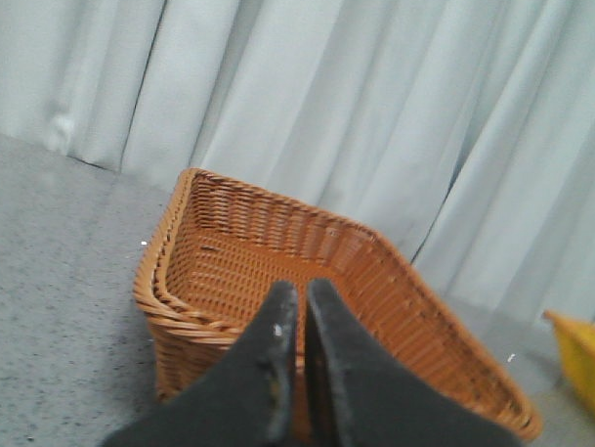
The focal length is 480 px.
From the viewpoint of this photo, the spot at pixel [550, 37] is 0.635 meters away.
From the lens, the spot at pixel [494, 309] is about 0.766 meters away.
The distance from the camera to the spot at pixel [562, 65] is 0.678 meters.
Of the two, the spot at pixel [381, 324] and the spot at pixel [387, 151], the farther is the spot at pixel [387, 151].
